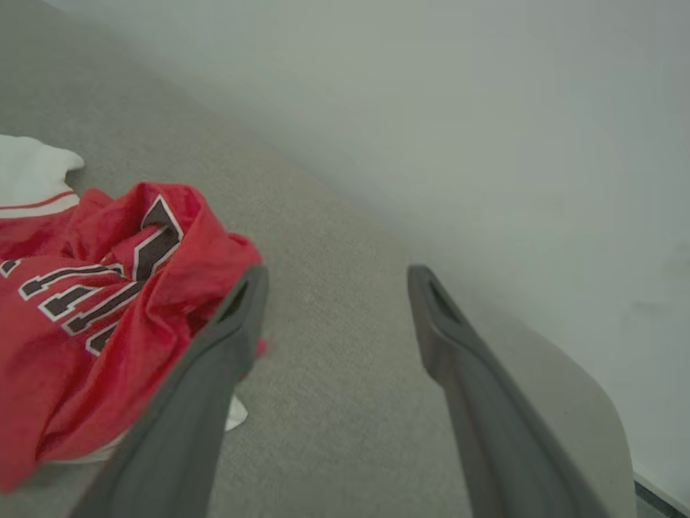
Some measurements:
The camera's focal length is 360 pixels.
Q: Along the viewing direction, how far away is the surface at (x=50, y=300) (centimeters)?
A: ~16.9 cm
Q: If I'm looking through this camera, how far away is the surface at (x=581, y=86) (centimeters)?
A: ~39.1 cm
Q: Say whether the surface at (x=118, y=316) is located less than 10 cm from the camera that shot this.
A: No
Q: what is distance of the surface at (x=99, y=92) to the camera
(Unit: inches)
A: ~13.9 in
